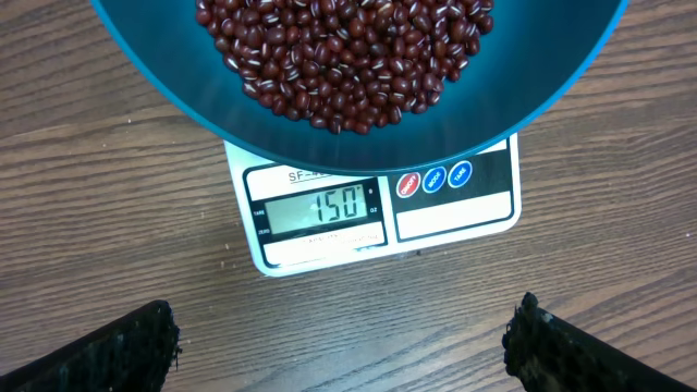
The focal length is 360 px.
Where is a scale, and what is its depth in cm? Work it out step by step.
Location: (325, 221)
Edges: (239, 210), (519, 202)
Span in pixels = sqrt((519 - 239)^2 + (210 - 202)^2) = 280 px
Physical span ≈ 15.3 cm
Distance = focal length * physical span / span in pixels = 360 * 15.3 / 280 = 19.7 cm
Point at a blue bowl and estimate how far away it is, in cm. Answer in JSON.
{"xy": [542, 44], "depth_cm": 12.5}
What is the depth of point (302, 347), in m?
0.215
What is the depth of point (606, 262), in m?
0.222
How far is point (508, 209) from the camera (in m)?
0.198
